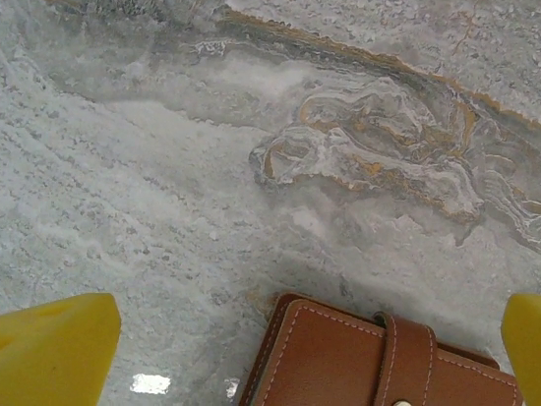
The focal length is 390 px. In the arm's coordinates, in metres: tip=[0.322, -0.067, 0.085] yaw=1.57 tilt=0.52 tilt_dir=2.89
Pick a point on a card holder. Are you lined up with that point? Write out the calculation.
Card holder: pixel (379, 367)
Going straight down, the gripper lands at: (287, 262)
Offset right in the picture ≈ 0.032 m
Offset up in the picture ≈ -0.037 m
Picture right, in the arm's axes = (cos(yaw), sin(yaw)) = (cos(1.57), sin(1.57)) = (0.001, 1.000)
Picture up, in the arm's axes = (-sin(yaw), cos(yaw)) = (-1.000, 0.001)
Move = offset right × picture right + offset up × picture up = 0.032 × (0.001, 1.000) + (-0.037) × (-1.000, 0.001) = (0.037, 0.032) m
Goal = tip + move = (0.322, -0.067) + (0.037, 0.032) = (0.359, -0.035) m
Distance to move = √(0.037² + 0.032²) = 0.049 m
Lined up (within 0.02 m)? 0.049 ≥ 0.02, so no
